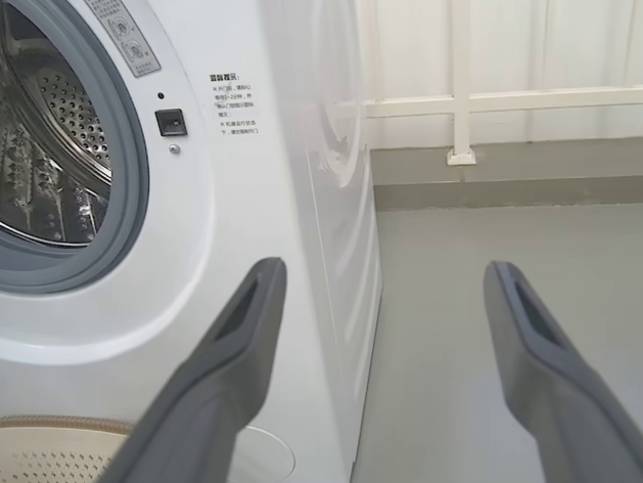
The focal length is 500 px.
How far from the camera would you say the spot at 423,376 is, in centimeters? 72.1 cm
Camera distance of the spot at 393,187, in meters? 1.100 m
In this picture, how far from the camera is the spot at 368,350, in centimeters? 73.2 cm
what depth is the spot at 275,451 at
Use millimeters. 543 mm
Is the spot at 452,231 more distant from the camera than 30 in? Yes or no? yes
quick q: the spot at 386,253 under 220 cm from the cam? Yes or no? yes
